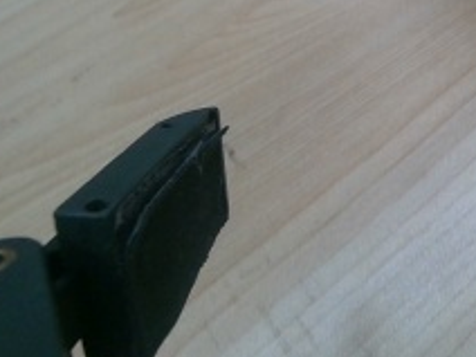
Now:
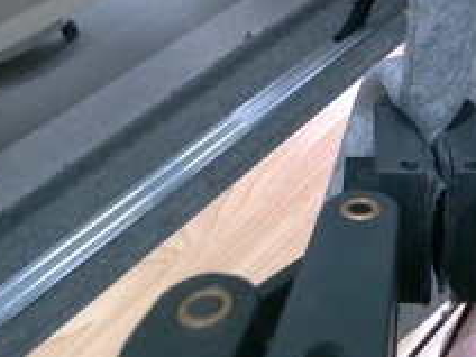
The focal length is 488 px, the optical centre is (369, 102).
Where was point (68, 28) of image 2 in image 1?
out of view
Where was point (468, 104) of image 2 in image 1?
moved
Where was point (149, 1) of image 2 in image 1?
out of view
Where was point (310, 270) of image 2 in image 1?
on the gripper
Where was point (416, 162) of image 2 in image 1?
on the gripper
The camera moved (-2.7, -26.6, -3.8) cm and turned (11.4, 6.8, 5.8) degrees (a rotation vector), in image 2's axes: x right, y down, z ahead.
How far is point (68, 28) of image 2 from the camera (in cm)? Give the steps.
In image 1: out of view, so can't triangulate
Estimated depth ~ 159.2 cm
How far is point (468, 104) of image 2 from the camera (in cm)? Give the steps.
In image 1: it moved, so can't triangulate
Estimated depth ~ 10.7 cm
